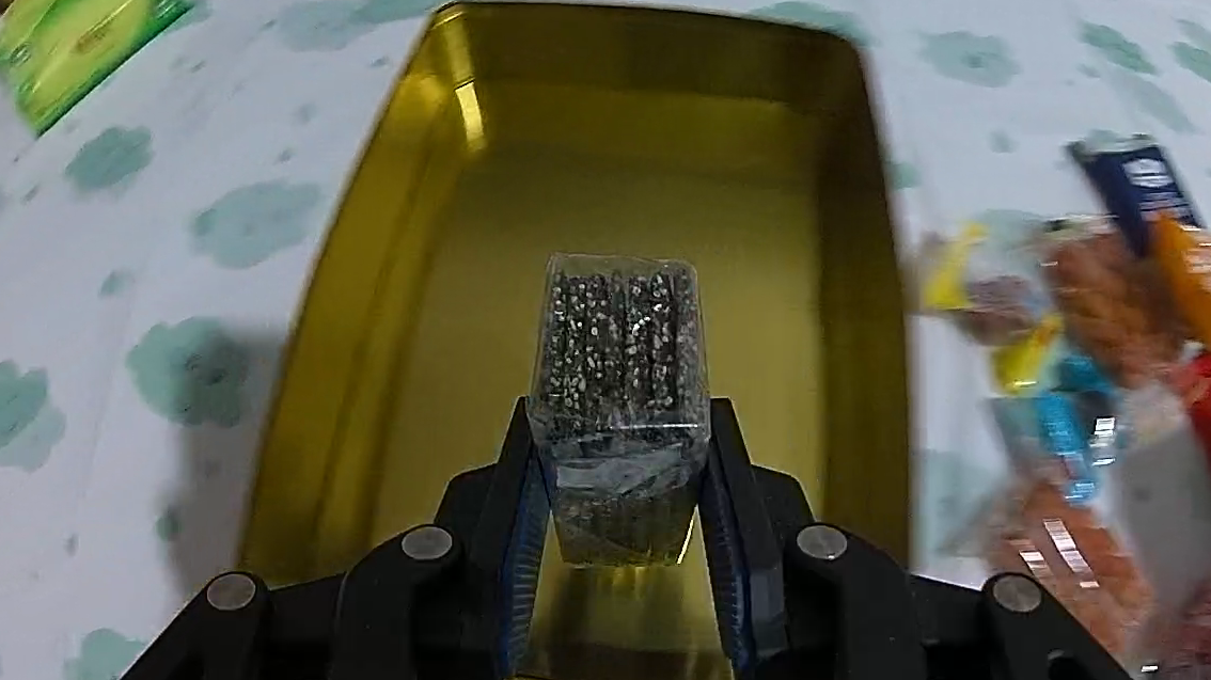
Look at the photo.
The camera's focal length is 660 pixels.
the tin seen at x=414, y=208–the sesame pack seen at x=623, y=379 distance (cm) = 17
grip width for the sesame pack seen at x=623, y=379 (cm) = 3
